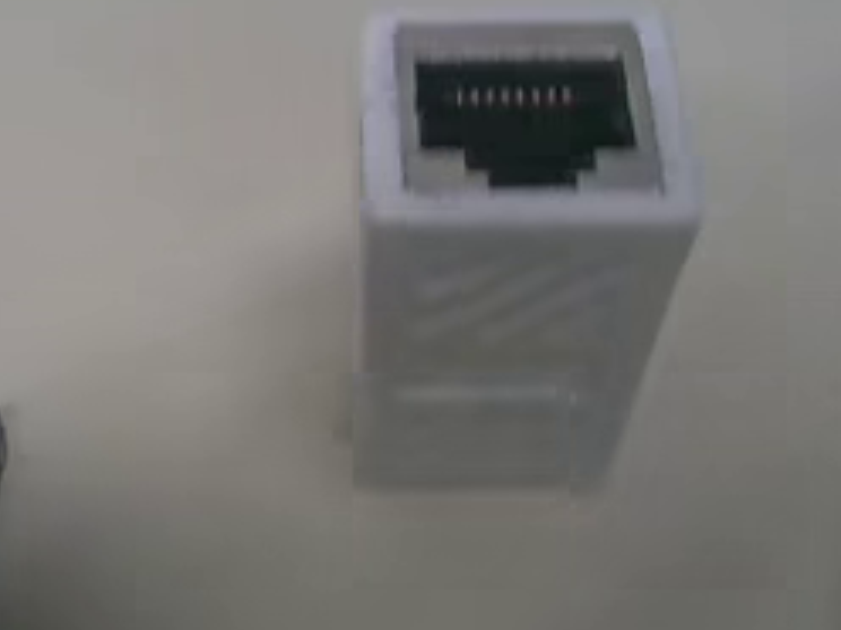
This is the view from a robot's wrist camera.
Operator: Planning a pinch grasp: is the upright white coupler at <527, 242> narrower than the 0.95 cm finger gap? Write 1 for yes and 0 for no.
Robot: 0
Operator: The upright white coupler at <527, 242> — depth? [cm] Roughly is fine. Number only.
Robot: 8
